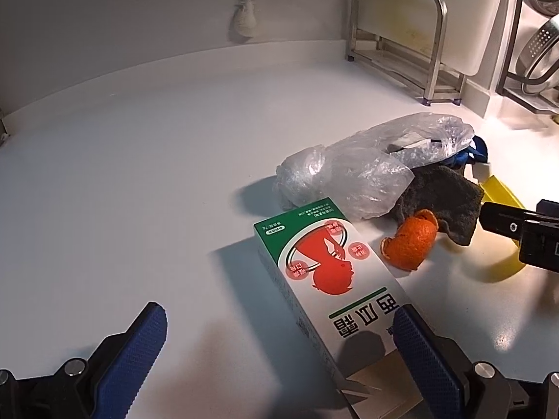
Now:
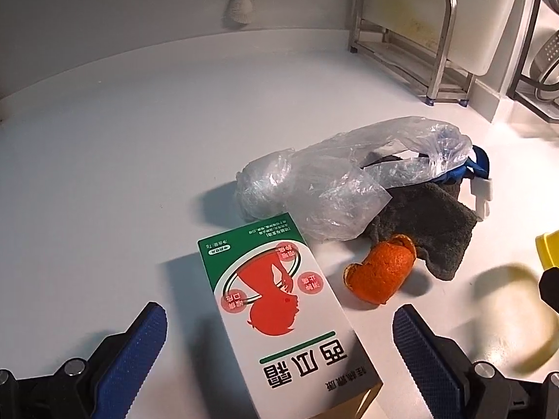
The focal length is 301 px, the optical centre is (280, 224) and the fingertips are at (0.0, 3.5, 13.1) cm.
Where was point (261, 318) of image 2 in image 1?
[323, 281]
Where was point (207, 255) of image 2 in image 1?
[265, 235]
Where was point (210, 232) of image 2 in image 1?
[260, 218]
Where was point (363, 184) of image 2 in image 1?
[392, 165]
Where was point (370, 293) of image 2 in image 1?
[405, 259]
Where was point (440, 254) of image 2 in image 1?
[457, 223]
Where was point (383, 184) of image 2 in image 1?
[407, 164]
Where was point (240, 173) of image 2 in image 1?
[280, 166]
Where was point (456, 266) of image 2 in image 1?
[471, 232]
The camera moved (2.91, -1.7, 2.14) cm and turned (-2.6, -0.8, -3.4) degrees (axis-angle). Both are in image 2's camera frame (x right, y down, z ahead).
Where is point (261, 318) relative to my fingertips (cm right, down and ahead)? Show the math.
Match in image 1: (323, 281)
Lens distortion: small
Without the rotation = (323, 281) rotated by (2.6, 0.8, 3.4) degrees = (324, 270)
Shift in x = 324 − 261 = 63 px
Pixels from centre = 324 − 280 = 44 px
Depth = (focal length × move right − pixels from centre × move ahead) ÷ shift = (301 × 2.91 − 44 × 2.14) ÷ 63 = (875.91 − 94.16) ÷ 63 = 781.75 ÷ 63 = 12.4 cm
Right of the camera ≈ -0.8 cm
Down from the camera ≈ 4.1 cm
Offset = (right, down, depth) − fingertips = (-0.8, 4.1, 12.4) − (0.0, 3.5, 13.1) = (-0.8, 0.6, -0.7) cm
Between the fingers? yes
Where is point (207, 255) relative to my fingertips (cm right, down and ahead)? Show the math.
Match in image 1: (265, 235)
Lens distortion: small
Without the rotation = (265, 235) rotated by (2.6, 0.8, 3.4) degrees = (269, 221)
Shift in x = 269 − 207 = 62 px
Pixels from centre = 269 − 280 = -11 px
Depth = (focal length × move right − pixels from centre × move ahead) ÷ shift = (301 × 2.91 − (-11) × 2.14) ÷ 62 = (875.91 − (-23.54)) ÷ 62 = 899.45 ÷ 62 = 14.5 cm
Right of the camera = (x − centre x) × depth ÷ focal length = (207 − 280) × 14.5 ÷ 301 = -3.5 cm
Down from the camera = (y − centre y) × depth ÷ focal length = (255 − 224) × 14.5 ÷ 301 = 1.5 cm
Offset = (right, down, depth) − fingertips = (-3.5, 1.5, 14.5) − (0.0, 3.5, 13.1) = (-3.5, -2.0, 1.4) cm
Between the fingers? no
